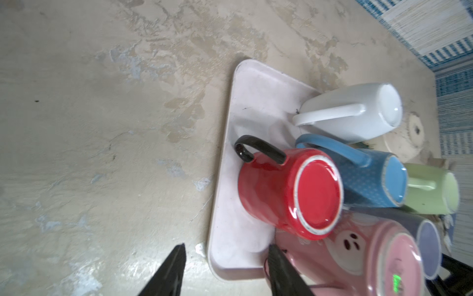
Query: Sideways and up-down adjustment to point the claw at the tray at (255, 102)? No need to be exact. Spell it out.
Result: Right four centimetres, then up three centimetres
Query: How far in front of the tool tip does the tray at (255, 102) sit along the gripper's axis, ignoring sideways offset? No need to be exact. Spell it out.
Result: Seventeen centimetres
